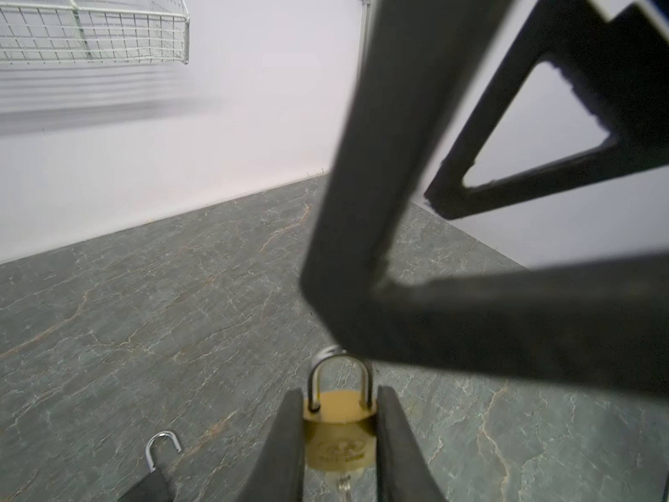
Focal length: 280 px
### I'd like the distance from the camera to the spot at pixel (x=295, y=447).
6.6 cm

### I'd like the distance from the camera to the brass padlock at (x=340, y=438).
7.3 cm

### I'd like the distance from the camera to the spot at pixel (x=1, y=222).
43.6 cm

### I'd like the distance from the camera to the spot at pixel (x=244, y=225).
54.8 cm

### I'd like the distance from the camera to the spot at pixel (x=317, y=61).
63.6 cm

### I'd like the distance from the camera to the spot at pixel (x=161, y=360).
33.3 cm

